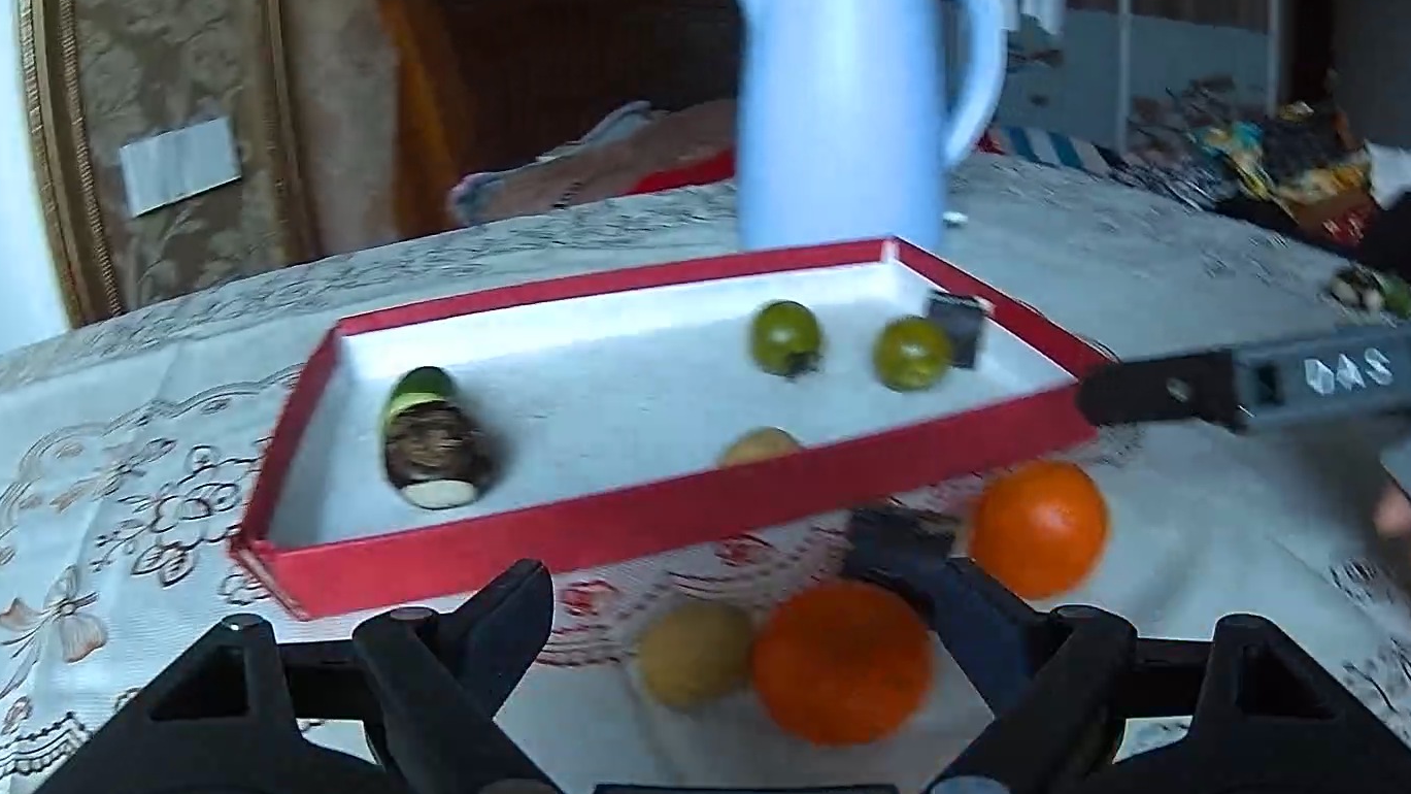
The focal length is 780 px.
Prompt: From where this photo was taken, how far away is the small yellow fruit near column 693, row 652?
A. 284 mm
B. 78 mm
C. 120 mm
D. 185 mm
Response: D.

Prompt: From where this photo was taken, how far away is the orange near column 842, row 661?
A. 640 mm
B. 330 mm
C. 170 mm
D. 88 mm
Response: C.

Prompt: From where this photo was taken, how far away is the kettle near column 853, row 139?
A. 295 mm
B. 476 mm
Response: B.

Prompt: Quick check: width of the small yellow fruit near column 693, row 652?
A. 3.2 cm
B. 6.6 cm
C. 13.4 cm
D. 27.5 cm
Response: A.

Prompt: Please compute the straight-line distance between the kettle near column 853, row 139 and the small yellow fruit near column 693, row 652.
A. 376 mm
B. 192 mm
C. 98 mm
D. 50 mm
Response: A.

